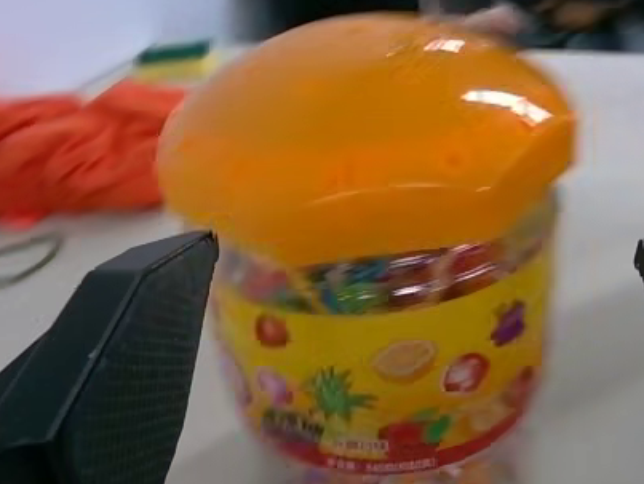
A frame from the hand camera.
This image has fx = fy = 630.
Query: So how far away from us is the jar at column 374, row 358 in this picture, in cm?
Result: Close to 18.5 cm.
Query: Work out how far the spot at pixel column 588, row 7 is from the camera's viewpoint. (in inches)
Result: Estimated at 12.0 in.
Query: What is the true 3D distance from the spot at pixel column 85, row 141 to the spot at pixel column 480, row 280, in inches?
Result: My estimate is 19.7 in.
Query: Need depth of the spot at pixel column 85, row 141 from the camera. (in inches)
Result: I'd say 23.3 in.
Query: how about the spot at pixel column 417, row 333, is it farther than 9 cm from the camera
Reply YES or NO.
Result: YES.
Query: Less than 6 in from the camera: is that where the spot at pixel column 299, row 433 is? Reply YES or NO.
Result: NO.
